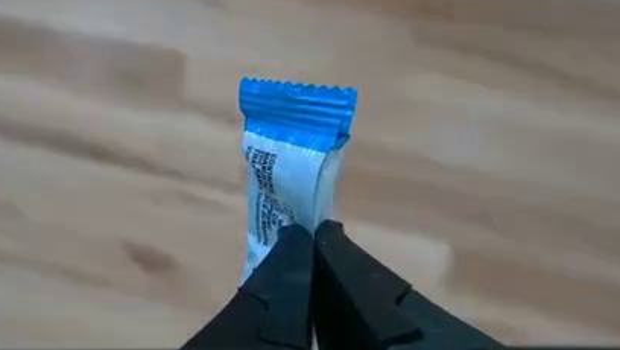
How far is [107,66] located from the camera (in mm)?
323

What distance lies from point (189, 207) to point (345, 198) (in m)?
0.110

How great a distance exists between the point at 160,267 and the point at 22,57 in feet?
0.587

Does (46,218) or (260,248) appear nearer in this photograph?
(260,248)

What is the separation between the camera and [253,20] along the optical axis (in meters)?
0.306

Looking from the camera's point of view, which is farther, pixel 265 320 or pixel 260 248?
pixel 260 248

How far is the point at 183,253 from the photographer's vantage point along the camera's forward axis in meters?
0.353

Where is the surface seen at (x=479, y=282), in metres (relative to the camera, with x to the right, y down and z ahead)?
(0.110, 0.070, 0.334)

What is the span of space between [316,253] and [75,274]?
0.338 meters

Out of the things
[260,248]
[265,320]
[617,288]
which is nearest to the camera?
[265,320]

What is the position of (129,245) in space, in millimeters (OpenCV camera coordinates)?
(-134, 52, 357)

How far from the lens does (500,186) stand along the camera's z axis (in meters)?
0.316

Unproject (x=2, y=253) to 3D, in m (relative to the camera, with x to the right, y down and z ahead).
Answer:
(-0.244, 0.062, 0.372)

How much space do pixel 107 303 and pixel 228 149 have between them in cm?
16.1

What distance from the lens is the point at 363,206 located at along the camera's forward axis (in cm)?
32.9

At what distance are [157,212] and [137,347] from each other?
0.381ft

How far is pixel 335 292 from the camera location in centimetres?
8.0

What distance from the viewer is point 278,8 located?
0.302 meters

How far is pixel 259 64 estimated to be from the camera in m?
0.312

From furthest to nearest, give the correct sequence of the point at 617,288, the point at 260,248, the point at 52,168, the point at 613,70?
the point at 52,168 > the point at 617,288 > the point at 613,70 > the point at 260,248

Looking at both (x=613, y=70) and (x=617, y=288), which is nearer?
(x=613, y=70)

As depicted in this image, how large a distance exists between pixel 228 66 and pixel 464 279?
0.208m

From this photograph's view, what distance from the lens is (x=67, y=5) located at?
315 mm
